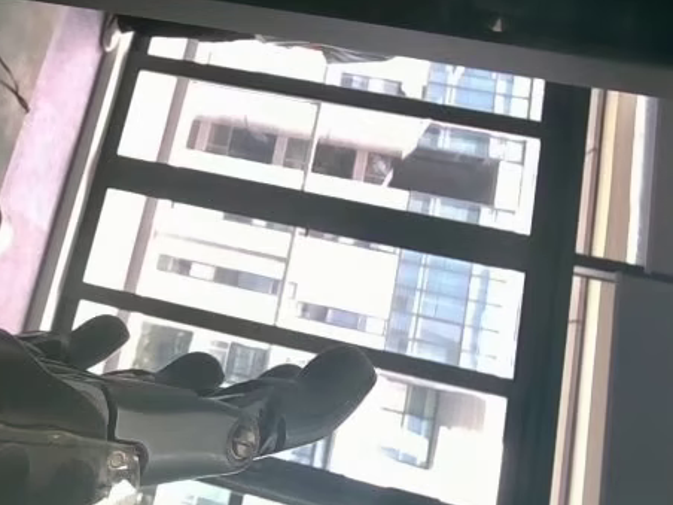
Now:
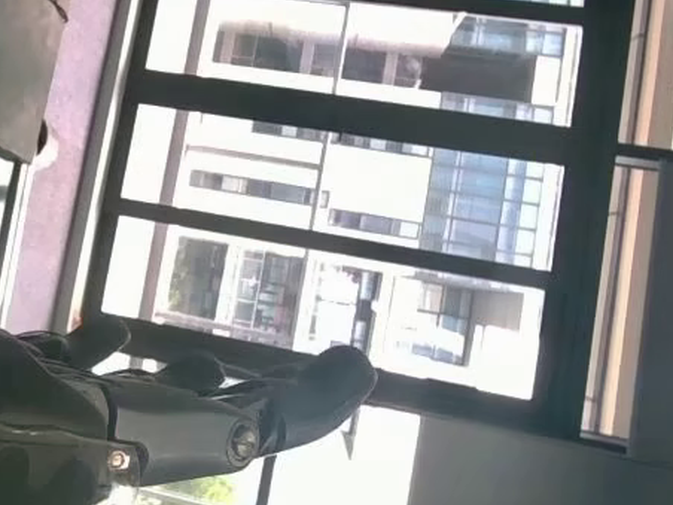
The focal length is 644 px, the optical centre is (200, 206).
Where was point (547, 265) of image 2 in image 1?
[509, 372]
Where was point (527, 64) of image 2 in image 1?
[491, 169]
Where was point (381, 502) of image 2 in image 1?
out of view
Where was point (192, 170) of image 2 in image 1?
[160, 255]
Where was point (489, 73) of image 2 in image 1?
[454, 175]
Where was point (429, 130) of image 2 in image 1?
[395, 230]
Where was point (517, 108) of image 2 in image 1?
[481, 210]
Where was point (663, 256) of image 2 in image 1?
[622, 369]
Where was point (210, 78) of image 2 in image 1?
[181, 167]
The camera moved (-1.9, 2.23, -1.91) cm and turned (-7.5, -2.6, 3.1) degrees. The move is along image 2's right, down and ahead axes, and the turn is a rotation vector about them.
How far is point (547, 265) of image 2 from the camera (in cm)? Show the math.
In image 1: (509, 372)
Lens distortion: small
Corrected for the turn = (509, 372) rotated by (7.5, 2.6, -3.1) degrees = (544, 270)
Shift in y = 270 - 265 = 5 px, too small to triangulate
Depth: about 242.1 cm
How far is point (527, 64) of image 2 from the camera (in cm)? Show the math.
In image 1: (491, 169)
Lens distortion: small
Corrected for the turn = (491, 169) rotated by (7.5, 2.6, -3.1) degrees = (528, 64)
Shift in x = 528 - 527 = 1 px, too small to triangulate
Depth: about 256.1 cm
